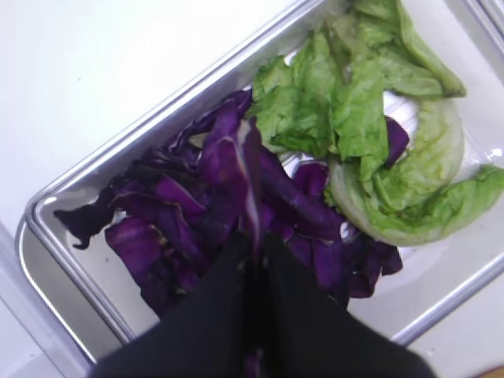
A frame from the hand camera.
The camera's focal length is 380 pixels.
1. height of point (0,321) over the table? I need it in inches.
0 in.
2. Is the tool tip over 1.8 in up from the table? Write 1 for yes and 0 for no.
1.
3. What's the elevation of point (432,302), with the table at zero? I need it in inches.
0 in.
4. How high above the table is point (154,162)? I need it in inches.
1 in.
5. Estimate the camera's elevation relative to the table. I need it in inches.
8 in.
